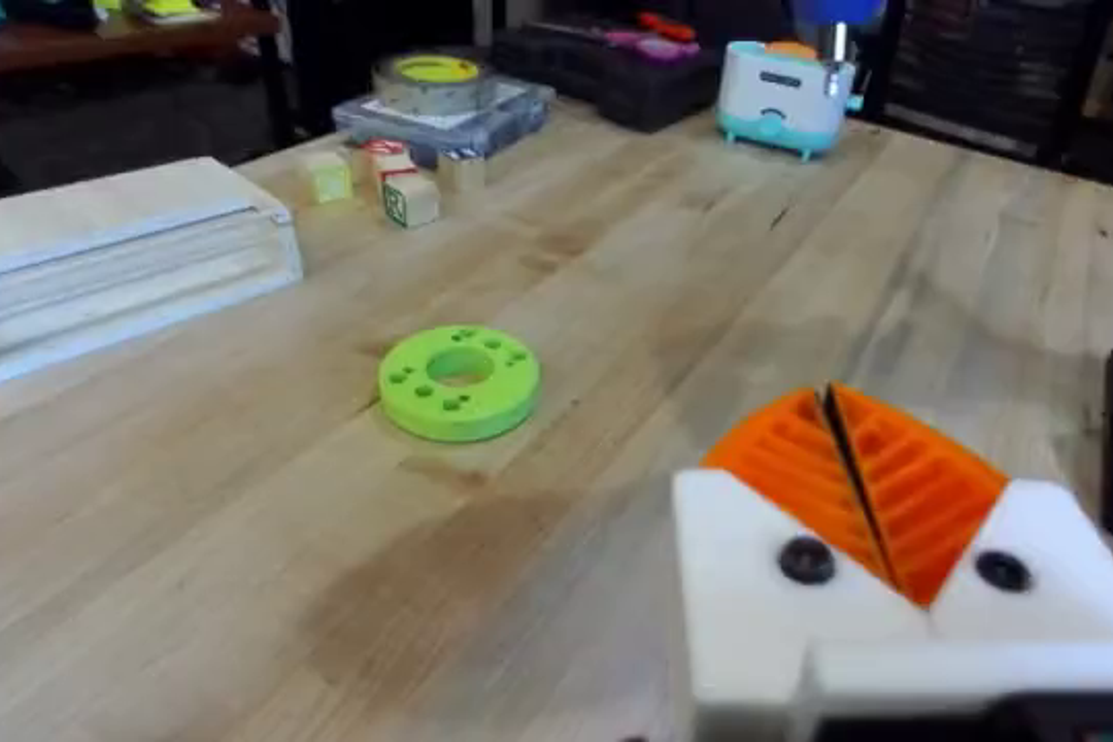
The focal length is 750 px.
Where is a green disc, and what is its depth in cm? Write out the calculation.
Position in the image: (458, 372)
Opposite edges: (380, 384), (538, 384)
Apparent size = 538 - 380 = 158 px
Real size ≈ 8.6 cm
Distance from the camera = focal length · real size / apparent size = 750 · 8.6 / 158 = 40.8 cm
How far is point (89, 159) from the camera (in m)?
2.45
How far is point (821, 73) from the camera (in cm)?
74.1
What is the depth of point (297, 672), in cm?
29.4
